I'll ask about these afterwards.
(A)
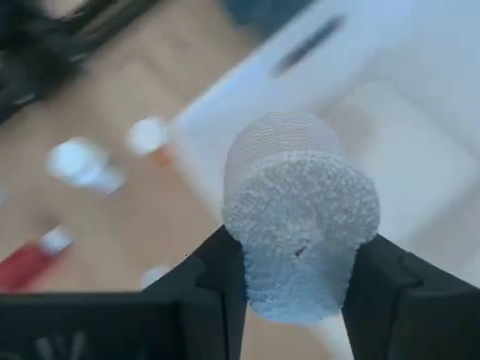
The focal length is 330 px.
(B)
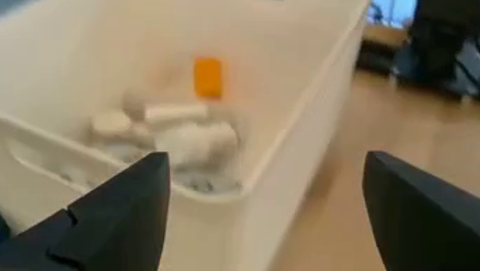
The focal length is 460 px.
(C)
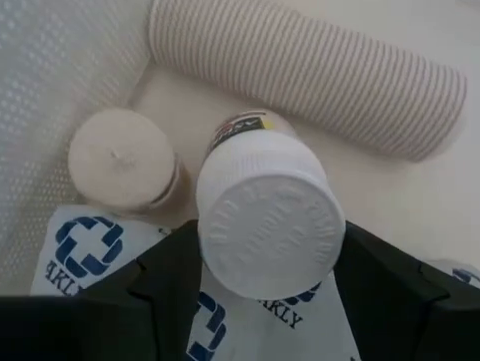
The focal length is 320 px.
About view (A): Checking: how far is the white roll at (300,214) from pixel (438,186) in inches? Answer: 15.5
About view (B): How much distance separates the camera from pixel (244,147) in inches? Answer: 23.3
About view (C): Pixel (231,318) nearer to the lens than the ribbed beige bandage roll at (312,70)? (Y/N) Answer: Y
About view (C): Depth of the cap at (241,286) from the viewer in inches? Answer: 3.8
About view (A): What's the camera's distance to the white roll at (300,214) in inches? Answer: 3.2
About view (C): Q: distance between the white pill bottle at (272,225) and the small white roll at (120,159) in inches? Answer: 3.2
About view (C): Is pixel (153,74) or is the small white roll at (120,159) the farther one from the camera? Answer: pixel (153,74)
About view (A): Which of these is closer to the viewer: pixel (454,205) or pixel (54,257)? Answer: pixel (454,205)
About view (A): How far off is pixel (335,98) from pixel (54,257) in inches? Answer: 16.8
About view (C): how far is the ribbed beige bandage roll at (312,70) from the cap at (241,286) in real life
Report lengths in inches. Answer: 4.2
